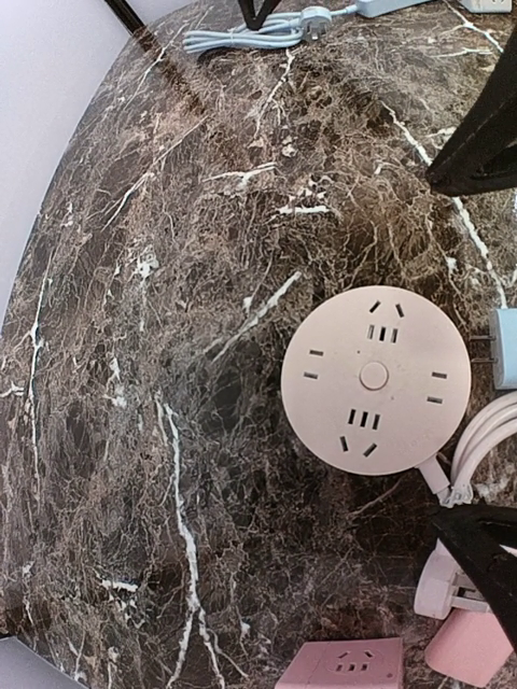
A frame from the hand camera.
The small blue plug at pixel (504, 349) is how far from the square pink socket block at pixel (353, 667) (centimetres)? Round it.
About 18 centimeters.
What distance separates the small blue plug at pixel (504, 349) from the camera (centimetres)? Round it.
About 16 centimeters.
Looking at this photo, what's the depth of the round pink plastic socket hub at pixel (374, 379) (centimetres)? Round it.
About 18 centimeters.
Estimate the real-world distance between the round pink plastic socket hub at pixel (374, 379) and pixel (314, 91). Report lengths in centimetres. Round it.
About 29 centimeters.
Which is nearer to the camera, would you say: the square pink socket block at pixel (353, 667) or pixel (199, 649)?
The square pink socket block at pixel (353, 667).
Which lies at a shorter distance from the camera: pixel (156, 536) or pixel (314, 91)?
Pixel (156, 536).
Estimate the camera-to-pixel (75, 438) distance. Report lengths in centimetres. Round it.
About 29 centimeters.
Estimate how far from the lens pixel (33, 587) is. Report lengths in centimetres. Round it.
About 27 centimeters.
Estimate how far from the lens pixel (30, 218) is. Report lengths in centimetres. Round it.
About 45 centimeters.
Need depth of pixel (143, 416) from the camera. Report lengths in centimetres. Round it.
About 26 centimeters.
